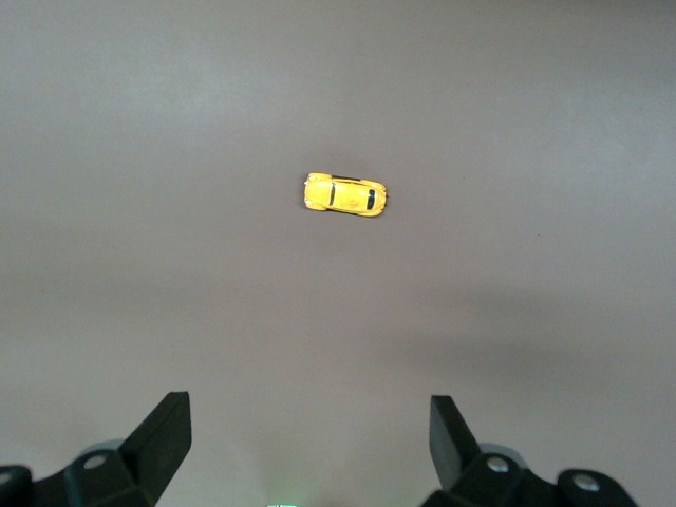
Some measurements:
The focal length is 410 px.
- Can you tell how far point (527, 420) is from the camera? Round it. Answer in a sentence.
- It's 60 centimetres away.
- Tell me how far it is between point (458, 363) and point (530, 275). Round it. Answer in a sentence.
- I get 16 centimetres.
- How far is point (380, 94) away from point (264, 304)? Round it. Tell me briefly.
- Around 33 centimetres, point to point.
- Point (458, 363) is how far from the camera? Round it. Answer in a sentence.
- Its depth is about 59 centimetres.
